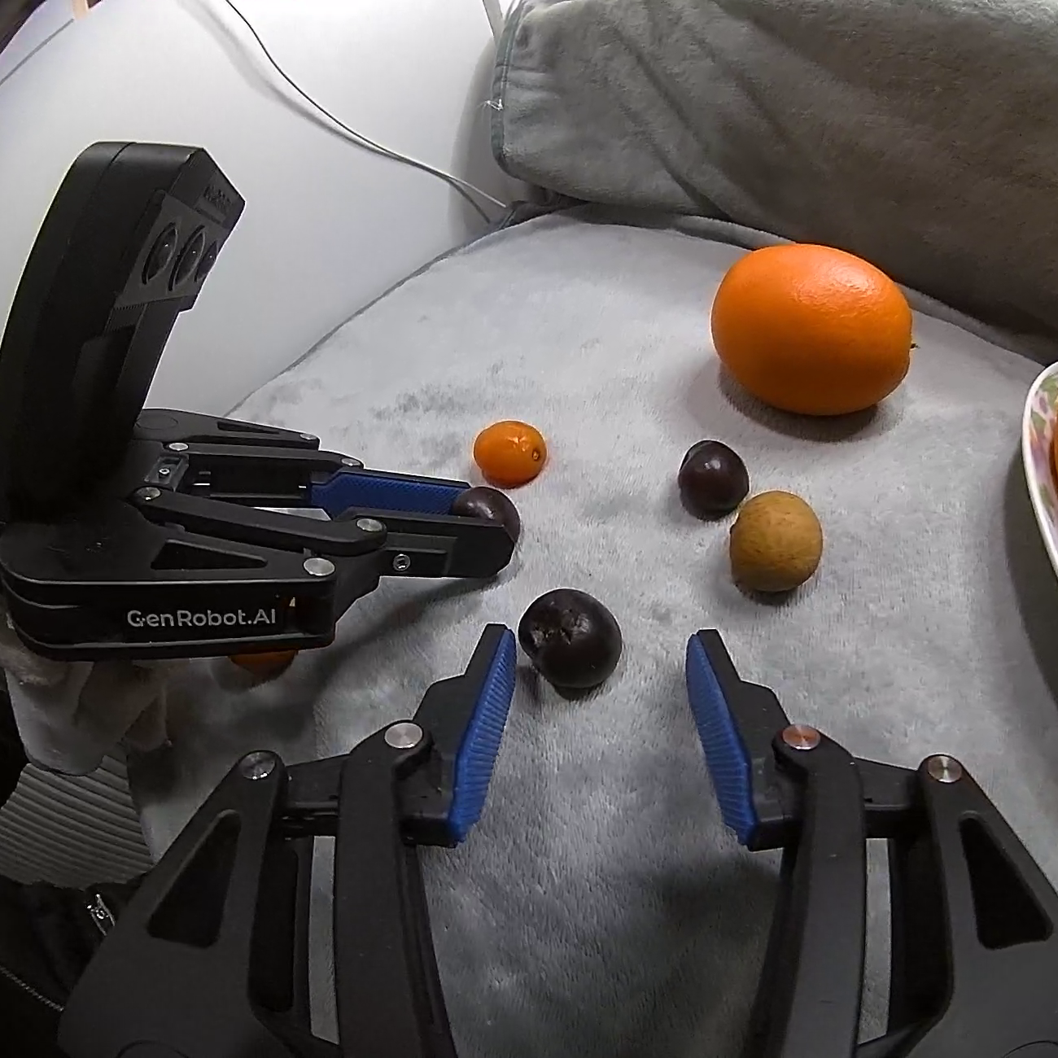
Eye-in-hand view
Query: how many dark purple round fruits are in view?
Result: There are three dark purple round fruits.
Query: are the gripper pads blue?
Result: Yes, they're blue.
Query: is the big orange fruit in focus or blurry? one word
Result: Focus
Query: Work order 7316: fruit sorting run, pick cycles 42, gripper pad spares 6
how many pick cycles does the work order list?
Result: The work order lists 42 pick cycles.
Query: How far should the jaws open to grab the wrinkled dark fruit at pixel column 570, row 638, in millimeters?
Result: A grasp on the wrinkled dark fruit at pixel column 570, row 638 requires a jaw opening of about 27 millimeters.
